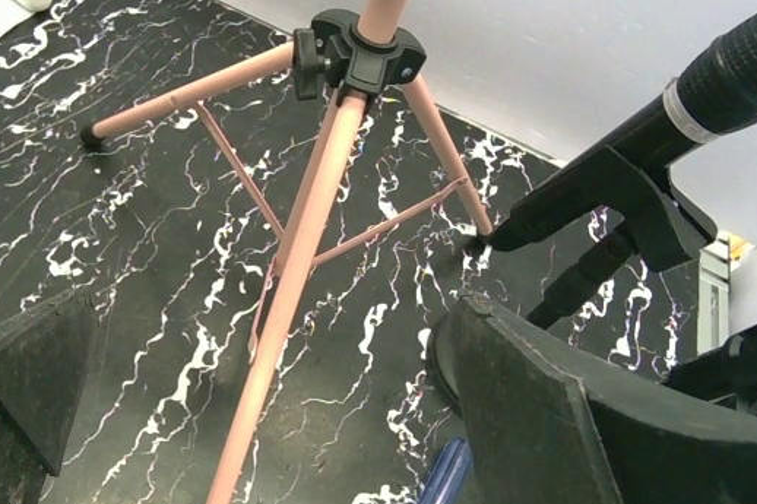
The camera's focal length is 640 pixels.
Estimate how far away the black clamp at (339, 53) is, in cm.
34.5
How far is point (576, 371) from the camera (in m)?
0.091
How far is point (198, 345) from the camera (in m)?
0.480
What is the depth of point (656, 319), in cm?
60.4
